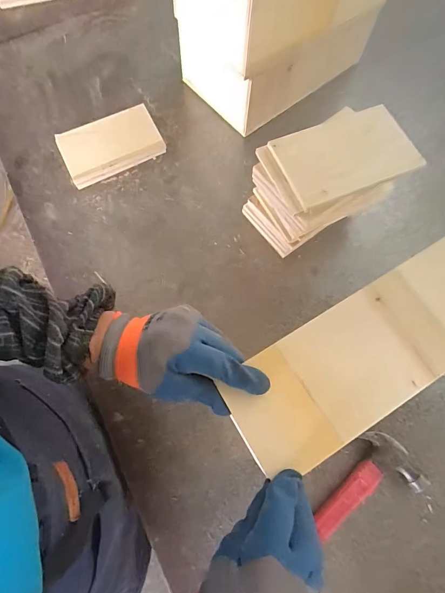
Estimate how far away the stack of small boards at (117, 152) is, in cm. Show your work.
Edges: (64, 163), (156, 126)
True span ~ 19.1 cm
Span in the image = sqrt((156 - 64)**2 + (163 - 126)**2) = 99 px
Focal length ~ 340 px
Depth = focal length * true span / span in the image = 340 * 19.1 / 99 = 65.6 cm
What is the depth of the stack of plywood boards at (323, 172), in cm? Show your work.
Edges: (244, 216), (399, 126)
True span ~ 29.0 cm
Span in the image = sqrt((399 - 244)**2 + (216 - 126)**2) = 179 px
Depth = focal length * true span / span in the image = 340 * 29.0 / 179 = 55.1 cm
